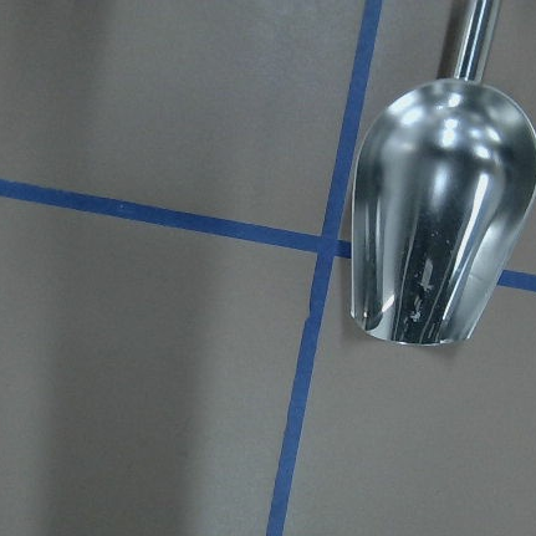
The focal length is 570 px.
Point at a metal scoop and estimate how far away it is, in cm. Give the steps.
Position in the image: (443, 212)
Endpoints: (364, 140), (530, 205)
Span in the image = sqrt((530 - 364)**2 + (205 - 140)**2) = 178 px
Actual span ~ 9.3 cm
Depth = focal length * actual span / span in the image = 570 * 9.3 / 178 = 29.8 cm
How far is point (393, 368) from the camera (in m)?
0.343
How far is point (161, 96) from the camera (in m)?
0.330
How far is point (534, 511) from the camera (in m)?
0.351
